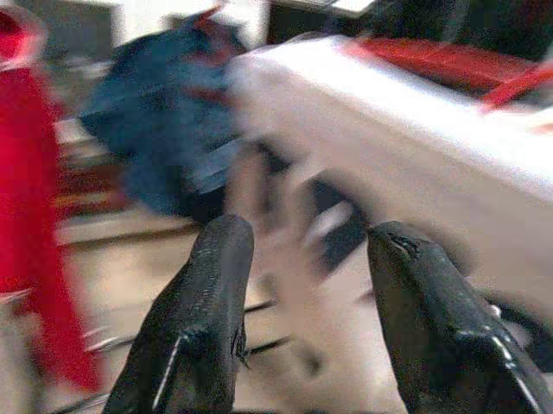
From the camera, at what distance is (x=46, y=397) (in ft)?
2.73

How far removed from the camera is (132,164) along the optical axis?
0.73 metres

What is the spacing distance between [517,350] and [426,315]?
0.01m

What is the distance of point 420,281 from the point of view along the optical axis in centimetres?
6.8

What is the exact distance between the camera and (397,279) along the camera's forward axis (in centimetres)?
7.7

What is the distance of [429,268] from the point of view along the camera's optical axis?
69mm

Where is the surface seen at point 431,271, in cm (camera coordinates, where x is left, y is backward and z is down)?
(-3.0, -6.8, 1.3)

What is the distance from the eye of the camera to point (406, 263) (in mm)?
73

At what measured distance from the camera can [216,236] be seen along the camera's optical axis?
0.08 metres

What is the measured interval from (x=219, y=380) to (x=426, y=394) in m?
0.04

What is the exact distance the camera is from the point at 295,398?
0.86 metres

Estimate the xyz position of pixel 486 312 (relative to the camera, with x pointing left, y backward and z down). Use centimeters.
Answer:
(-3.6, -6.0, 1.8)

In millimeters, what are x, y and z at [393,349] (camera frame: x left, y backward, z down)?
(-27, -82, 34)

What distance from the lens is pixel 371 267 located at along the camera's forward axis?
9.6 cm
